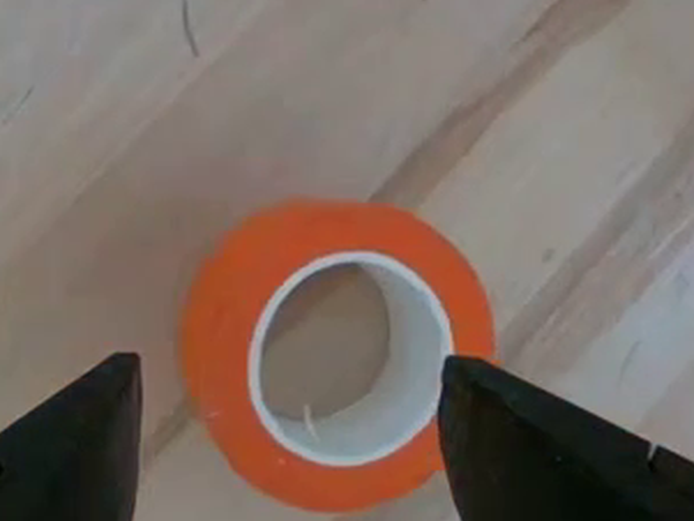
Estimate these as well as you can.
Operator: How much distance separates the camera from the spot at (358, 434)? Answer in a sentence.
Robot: Along the camera's viewing axis, the spot at (358, 434) is 164 mm out.
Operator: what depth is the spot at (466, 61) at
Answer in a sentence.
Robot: Seen from the camera, the spot at (466, 61) lies at a depth of 182 mm.
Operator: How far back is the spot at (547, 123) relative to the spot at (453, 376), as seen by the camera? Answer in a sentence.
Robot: The range offset of the spot at (547, 123) beyond the spot at (453, 376) is 87 mm.
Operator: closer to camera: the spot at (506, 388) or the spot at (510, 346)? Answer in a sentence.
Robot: Between the spot at (510, 346) and the spot at (506, 388), the nearer to the camera turns out to be the spot at (506, 388).
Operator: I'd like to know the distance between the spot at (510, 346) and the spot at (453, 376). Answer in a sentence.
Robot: The real-world distance between the spot at (510, 346) and the spot at (453, 376) is approximately 93 mm.
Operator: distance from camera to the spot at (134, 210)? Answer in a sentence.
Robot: By my estimate, the spot at (134, 210) is 156 mm from the camera.
